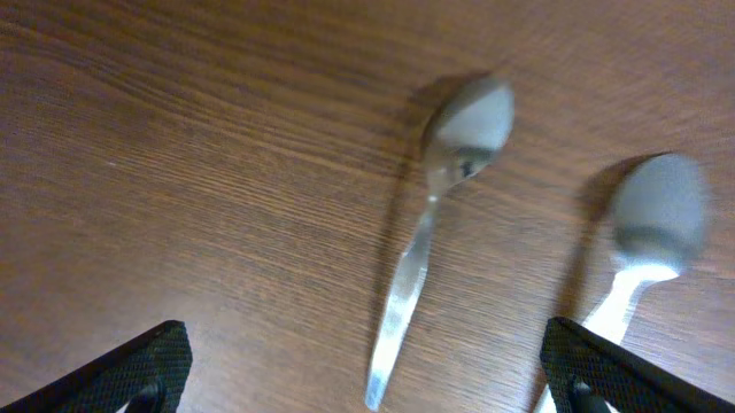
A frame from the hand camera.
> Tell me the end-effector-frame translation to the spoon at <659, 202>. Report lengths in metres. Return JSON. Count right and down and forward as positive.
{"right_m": 0.102, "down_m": -0.017, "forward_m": 0.046}
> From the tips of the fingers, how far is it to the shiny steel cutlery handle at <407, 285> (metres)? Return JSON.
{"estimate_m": 0.056}
